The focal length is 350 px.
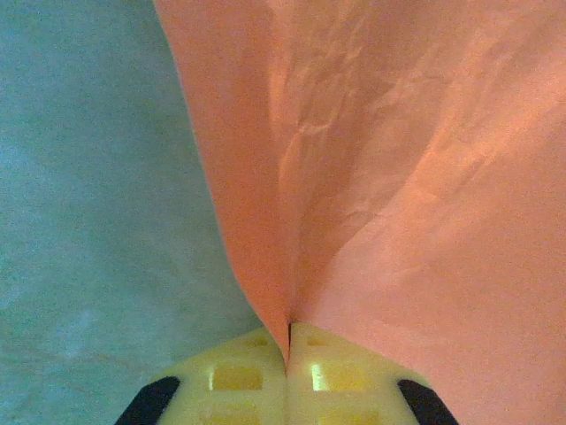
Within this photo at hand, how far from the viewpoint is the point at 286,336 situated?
0.267 ft

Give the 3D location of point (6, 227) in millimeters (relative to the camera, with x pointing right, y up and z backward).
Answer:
(-50, -3, -62)

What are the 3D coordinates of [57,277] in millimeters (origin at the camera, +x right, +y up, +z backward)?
(-44, -13, -68)

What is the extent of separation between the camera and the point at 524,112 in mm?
97

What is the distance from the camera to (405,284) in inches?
3.84

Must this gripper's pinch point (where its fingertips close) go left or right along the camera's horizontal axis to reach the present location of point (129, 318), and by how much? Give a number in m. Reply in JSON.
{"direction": "left", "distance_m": 0.035}

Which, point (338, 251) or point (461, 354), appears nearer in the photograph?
point (338, 251)

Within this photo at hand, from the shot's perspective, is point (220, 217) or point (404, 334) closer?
point (220, 217)

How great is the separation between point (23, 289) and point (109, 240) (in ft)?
0.058

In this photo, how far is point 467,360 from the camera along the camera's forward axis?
11.4cm

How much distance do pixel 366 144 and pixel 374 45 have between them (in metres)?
0.022

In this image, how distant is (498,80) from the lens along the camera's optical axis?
3.63 inches

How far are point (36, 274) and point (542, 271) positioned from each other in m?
0.144

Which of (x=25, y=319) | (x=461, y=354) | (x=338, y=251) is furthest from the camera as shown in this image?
(x=461, y=354)

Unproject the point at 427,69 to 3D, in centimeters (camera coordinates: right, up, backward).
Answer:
(3.5, 3.5, -8.4)

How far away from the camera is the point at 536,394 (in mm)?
131

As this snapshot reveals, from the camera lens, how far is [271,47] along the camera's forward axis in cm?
6.8

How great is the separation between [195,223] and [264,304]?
2.6 centimetres

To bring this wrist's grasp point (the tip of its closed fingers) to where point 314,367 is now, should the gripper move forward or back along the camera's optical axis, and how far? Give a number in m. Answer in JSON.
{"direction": "back", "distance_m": 0.026}

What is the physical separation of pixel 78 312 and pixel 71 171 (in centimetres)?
2.9

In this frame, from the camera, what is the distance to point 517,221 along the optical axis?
107 mm

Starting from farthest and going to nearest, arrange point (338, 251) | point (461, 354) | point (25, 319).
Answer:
point (461, 354)
point (338, 251)
point (25, 319)

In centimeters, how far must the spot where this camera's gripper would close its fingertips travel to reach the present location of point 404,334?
3.6

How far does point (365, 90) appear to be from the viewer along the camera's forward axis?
0.079m

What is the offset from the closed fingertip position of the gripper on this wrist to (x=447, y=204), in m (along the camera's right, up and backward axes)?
(0.045, 0.032, -0.001)

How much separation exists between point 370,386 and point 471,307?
0.063 m

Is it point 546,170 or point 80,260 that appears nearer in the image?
point 80,260
